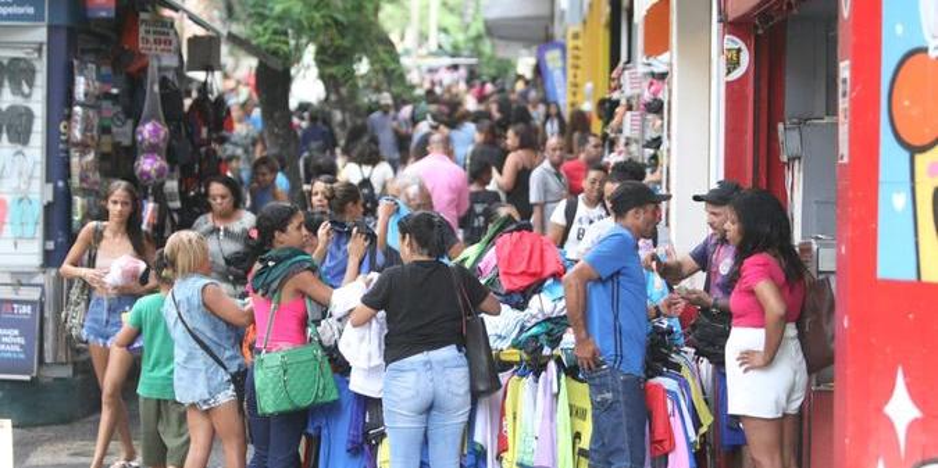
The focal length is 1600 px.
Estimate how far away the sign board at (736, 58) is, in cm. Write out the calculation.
Opposite edges: (732, 34), (734, 80)
Real size ~ 27.8 cm
Size in pixels = sqrt((734 - 732)**2 + (80 - 34)**2) = 46 px
Depth = focal length * real size / size in pixels = 1600 * 27.8 / 46 = 967.0 cm
